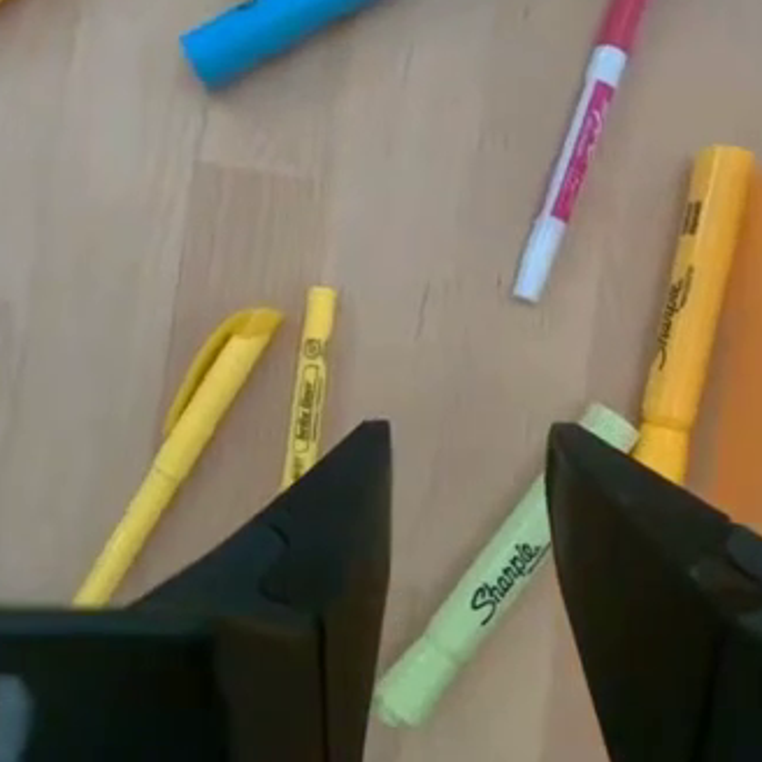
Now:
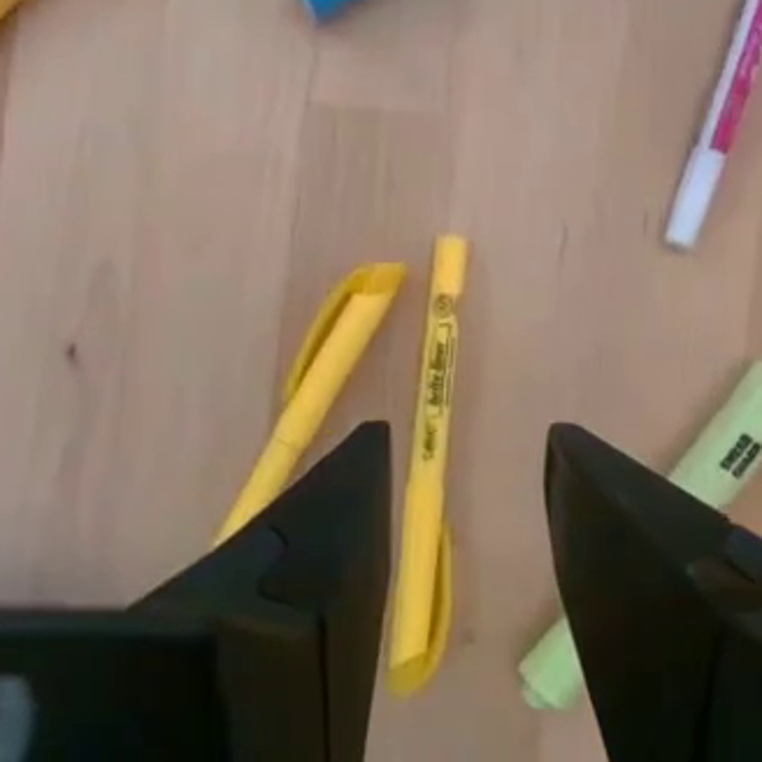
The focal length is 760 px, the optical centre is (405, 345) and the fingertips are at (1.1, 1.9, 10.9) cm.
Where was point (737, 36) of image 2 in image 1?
[575, 119]
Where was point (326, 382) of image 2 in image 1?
[204, 417]
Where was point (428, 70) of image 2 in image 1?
[307, 140]
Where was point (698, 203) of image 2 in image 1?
[542, 263]
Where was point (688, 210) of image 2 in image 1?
[534, 269]
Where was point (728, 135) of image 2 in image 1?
[568, 205]
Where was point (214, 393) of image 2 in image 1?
[99, 427]
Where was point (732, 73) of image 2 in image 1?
[571, 151]
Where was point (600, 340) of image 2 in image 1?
[455, 384]
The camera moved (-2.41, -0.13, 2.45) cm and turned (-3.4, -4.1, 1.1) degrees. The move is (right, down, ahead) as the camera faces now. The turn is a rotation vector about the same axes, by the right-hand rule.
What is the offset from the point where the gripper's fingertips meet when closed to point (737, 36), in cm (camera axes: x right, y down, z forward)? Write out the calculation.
In image 1: (575, 119)
Lens distortion: small
Without the rotation = (575, 119) rotated by (3.4, 4.1, -1.1) degrees = (632, 60)
Disparity in x = 632 − 737 = -105 px
Pixels from centre = 632 − 405 = 227 px
Depth = (focal length × move right − pixels from centre × move ahead) / disparity = (760 × (-2.41) − 227 × 2.45) / (-105) = (-1831.6 − 556.15) / (-105) = -2387.75 / (-105) = 22.7 cm
Right of the camera ≈ 10.1 cm
Down from the camera ≈ -9.4 cm
From the fingertips = (right, down, depth) − fingertips = (10.1, -9.4, 22.7) − (1.1, 1.9, 10.9) = (9.0, -11.3, 11.8) cm
Would the fingertips close on that exact spot? no
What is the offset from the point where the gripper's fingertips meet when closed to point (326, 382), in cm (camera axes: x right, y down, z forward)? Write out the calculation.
In image 1: (204, 417)
Lens distortion: small
Without the rotation = (204, 417) rotated by (3.4, 4.1, -1.1) degrees = (263, 374)
Disparity in x = 263 − 326 = -63 px
Pixels from centre = 263 − 405 = -142 px
Depth = (focal length × move right − pixels from centre × move ahead) / disparity = (760 × (-2.41) − (-142) × 2.45) / (-63) = (-1831.6 − (-347.9)) / (-63) = -1483.7 / (-63) = 23.6 cm
Right of the camera = (x − centre x) × depth / focal length = (326 − 405) × 23.6 / 760 = -2.5 cm
Down from the camera = (y − centre y) × depth / focal length = (382 − 345) × 23.6 / 760 = 1.1 cm
From the fingertips = (right, down, depth) − fingertips = (-2.5, 1.1, 23.6) − (1.1, 1.9, 10.9) = (-3.6, -0.8, 12.7) cm
Would the fingertips close on that exact spot? no
